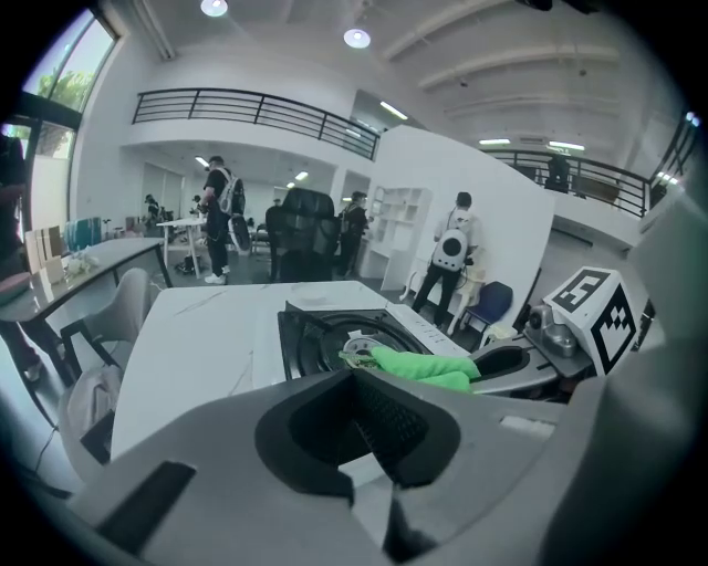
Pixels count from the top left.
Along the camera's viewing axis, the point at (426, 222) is 2.65 metres out.
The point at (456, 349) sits 0.27 metres from the camera.
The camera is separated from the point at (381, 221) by 3.37 metres.
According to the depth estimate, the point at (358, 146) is 3.50 metres from the camera.
